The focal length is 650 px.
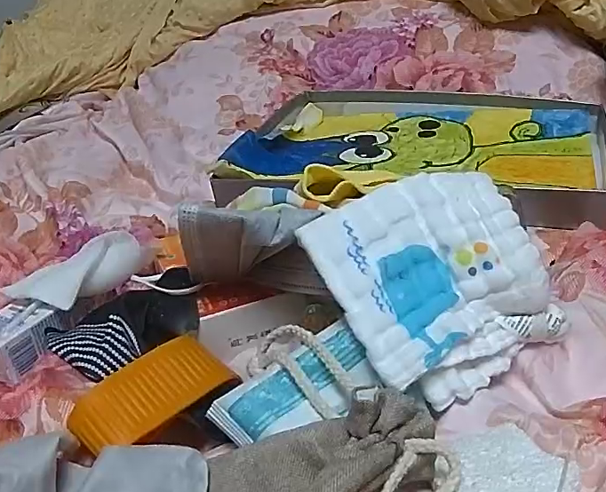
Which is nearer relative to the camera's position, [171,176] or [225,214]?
[225,214]

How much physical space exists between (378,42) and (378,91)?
0.320 feet

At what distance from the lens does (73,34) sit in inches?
39.37

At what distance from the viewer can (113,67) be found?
3.051 ft

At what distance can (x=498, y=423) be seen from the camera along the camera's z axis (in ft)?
1.017

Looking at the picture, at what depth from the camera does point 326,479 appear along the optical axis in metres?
0.255

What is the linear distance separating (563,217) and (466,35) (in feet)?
1.312

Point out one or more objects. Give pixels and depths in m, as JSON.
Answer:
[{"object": "yellow cartoon towel", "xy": [434, 147], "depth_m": 0.685}, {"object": "shallow grey box", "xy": [567, 214], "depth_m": 0.492}]

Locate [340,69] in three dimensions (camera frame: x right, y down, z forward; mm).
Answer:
(43, -225, 819)

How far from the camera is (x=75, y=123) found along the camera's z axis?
0.744m

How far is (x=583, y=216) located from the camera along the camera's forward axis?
0.488m

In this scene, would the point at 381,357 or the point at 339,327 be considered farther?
the point at 339,327

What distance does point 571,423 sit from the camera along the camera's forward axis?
1.044 feet

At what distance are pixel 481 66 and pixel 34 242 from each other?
55.1cm

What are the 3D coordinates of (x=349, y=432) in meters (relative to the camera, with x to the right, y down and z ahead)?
(0.020, 0.080, 0.277)

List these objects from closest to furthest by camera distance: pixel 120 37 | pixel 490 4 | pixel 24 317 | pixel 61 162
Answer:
1. pixel 24 317
2. pixel 61 162
3. pixel 490 4
4. pixel 120 37

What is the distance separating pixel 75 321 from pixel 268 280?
0.483ft

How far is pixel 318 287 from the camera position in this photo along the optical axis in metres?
0.386
